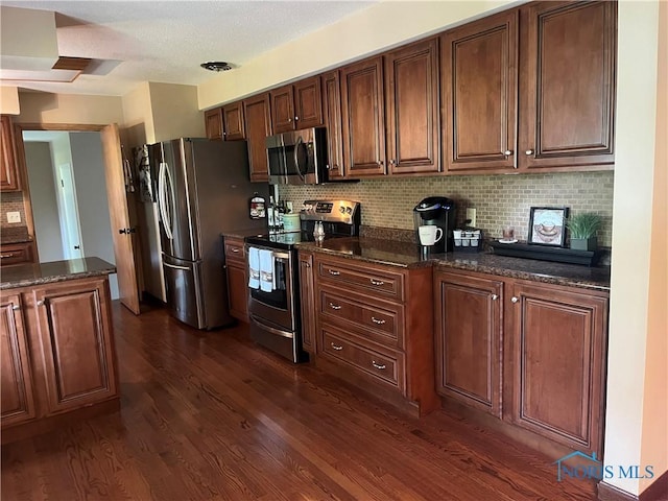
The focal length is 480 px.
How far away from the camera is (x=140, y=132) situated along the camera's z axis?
504 centimetres

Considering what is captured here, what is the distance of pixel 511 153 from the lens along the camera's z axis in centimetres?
236

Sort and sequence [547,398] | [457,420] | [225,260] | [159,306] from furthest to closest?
[159,306], [225,260], [457,420], [547,398]

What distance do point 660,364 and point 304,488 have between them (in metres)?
1.57

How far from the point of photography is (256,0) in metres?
2.65

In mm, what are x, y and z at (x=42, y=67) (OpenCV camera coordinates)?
(-1751, -1100, 2900)

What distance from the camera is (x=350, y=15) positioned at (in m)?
3.00

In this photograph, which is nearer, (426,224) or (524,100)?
(524,100)

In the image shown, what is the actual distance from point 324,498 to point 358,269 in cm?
129

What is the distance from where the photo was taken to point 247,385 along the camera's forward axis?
3.27 metres

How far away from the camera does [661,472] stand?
199cm

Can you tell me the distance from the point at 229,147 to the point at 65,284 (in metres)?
2.15

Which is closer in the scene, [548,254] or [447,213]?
[548,254]

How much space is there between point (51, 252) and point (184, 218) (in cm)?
396

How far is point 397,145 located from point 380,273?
2.68 feet

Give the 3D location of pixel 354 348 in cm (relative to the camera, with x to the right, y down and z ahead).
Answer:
(13, 62, 305)

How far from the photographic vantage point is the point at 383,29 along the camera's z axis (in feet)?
9.25

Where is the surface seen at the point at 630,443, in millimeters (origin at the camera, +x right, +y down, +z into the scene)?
(1157, 750, 1882)

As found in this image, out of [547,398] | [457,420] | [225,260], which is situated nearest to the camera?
[547,398]

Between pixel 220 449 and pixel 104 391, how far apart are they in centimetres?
89

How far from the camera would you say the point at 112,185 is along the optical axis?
16.8 feet

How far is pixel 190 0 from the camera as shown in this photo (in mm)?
2609
